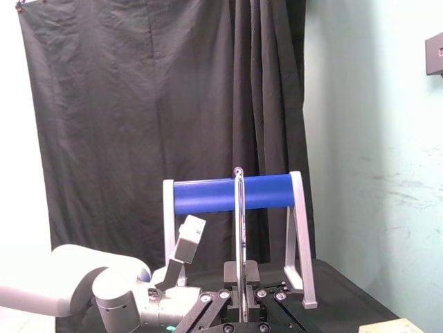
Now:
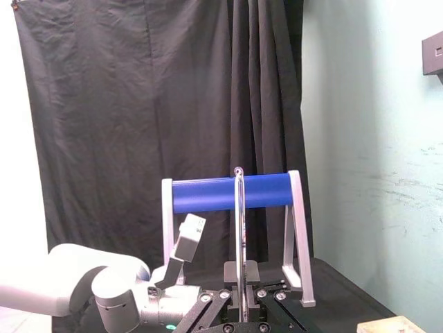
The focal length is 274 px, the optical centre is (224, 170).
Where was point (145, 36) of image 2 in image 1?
[148, 37]
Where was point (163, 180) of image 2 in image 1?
[165, 181]
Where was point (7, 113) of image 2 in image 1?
[12, 114]
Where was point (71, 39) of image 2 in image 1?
[75, 41]
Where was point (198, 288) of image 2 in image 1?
[198, 289]
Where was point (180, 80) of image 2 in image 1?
[182, 81]
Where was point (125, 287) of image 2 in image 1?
[126, 288]
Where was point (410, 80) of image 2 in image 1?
[414, 80]
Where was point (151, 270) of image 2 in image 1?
[151, 271]
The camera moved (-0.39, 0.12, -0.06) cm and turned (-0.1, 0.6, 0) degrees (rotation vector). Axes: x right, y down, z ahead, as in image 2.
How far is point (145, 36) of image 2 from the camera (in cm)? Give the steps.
Same point in image 1: (148, 37)
Lens distortion: small
With the camera's turn undone = (148, 37) rotated by (0.1, -0.6, 0) degrees = (145, 36)
Shift in x = 145 − 145 = 0 px, too small to triangulate
Depth by eye ≈ 127.2 cm
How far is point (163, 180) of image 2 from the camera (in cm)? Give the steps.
Same point in image 1: (165, 181)
Lens distortion: small
With the camera's turn undone = (165, 181) rotated by (0.1, -0.6, 0) degrees = (162, 181)
Shift in x = 162 − 163 = -1 px, too small to triangulate
Depth by eye ≈ 58.4 cm
